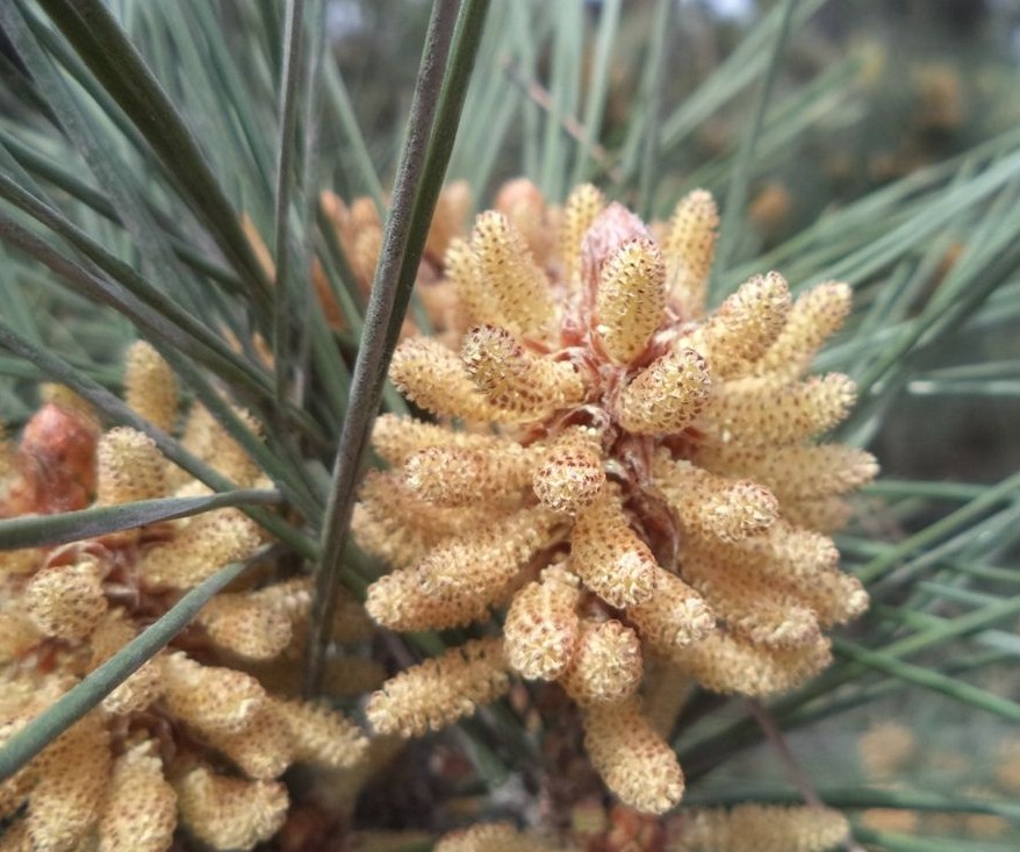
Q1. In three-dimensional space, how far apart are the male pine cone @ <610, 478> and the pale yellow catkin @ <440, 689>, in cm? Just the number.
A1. 2.5

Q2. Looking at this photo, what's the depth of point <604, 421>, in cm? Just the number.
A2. 13.8

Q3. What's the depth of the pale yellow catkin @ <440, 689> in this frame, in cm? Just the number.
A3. 13.5

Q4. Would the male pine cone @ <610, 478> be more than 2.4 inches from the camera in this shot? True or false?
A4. True

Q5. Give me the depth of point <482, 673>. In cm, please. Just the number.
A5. 13.8

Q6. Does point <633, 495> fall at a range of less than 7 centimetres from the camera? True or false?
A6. False

